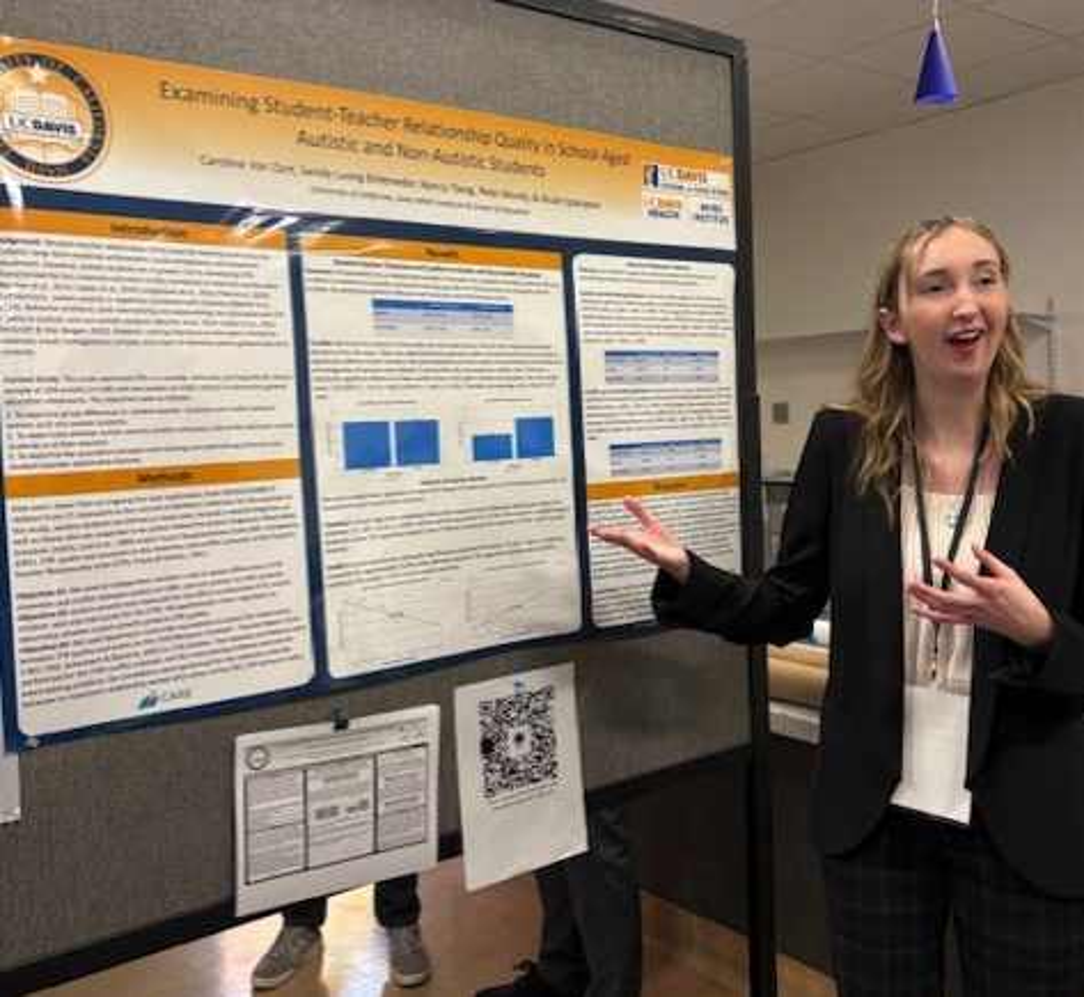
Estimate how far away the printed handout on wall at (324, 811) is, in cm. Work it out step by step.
Endpoints: (438, 706), (238, 917)
Real size ~ 29.5 cm
Apparent size = sqrt((438 - 238)**2 + (917 - 706)**2) = 291 px
Focal length ~ 980 px
Depth = focal length * real size / apparent size = 980 * 29.5 / 291 = 99.3 cm
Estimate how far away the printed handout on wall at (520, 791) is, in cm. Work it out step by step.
Endpoints: (508, 674), (524, 874)
Real size ~ 23.1 cm
Apparent size = sqrt((524 - 508)**2 + (874 - 674)**2) = 201 px
Depth = focal length * real size / apparent size = 980 * 23.1 / 201 = 112.6 cm
